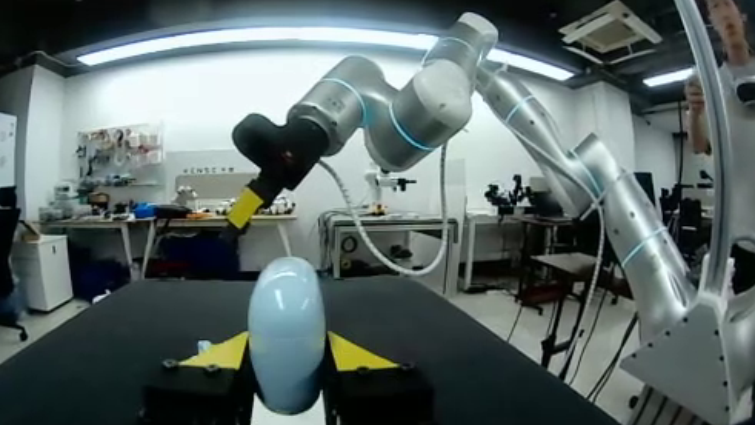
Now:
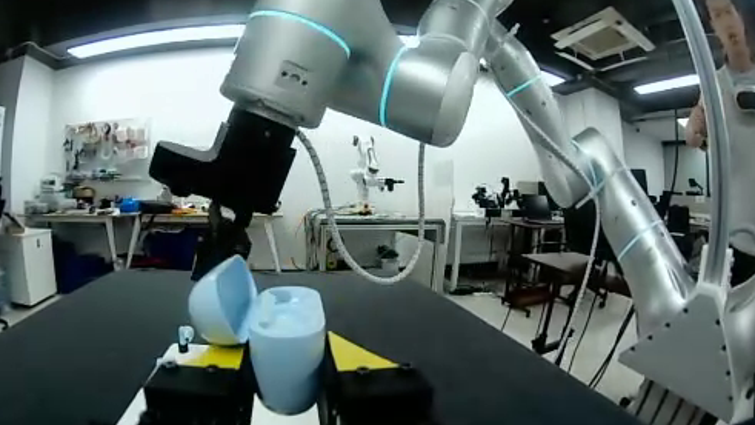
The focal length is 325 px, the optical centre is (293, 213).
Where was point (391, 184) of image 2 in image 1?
[403, 183]
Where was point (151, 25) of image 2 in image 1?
[159, 31]
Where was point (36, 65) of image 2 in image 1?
[46, 73]
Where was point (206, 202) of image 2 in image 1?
[221, 205]
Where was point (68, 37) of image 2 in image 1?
[77, 45]
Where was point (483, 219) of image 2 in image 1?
[496, 217]
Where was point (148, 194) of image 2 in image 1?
[163, 199]
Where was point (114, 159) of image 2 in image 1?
[127, 164]
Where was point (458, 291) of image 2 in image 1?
[472, 290]
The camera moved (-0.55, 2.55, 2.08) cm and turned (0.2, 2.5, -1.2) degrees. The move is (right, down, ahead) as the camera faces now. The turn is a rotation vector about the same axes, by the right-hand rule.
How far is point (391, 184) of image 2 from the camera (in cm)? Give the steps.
Match in image 1: (403, 183)
Lens distortion: small
With the camera's turn undone = (403, 183) rotated by (-0.2, -2.5, 1.2) degrees = (388, 187)
Parallax in x = 388 - 391 = -3 px, too small to triangulate
Estimated depth ~ 257.1 cm
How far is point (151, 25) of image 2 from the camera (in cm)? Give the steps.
Match in image 1: (159, 31)
Lens distortion: too large to triangulate
Estimated depth ~ 268.9 cm
